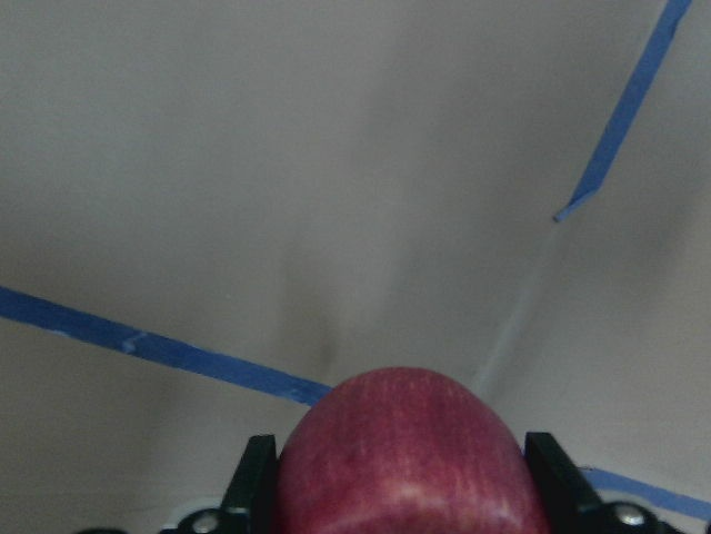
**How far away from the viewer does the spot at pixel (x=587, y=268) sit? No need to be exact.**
22 cm

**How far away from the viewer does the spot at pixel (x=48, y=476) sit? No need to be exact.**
18 cm

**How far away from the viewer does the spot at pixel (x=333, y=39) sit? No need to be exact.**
17 cm

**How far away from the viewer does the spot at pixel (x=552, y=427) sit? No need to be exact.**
23 cm

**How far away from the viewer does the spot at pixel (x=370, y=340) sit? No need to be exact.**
20 cm

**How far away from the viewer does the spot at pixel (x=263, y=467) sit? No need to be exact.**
13 cm

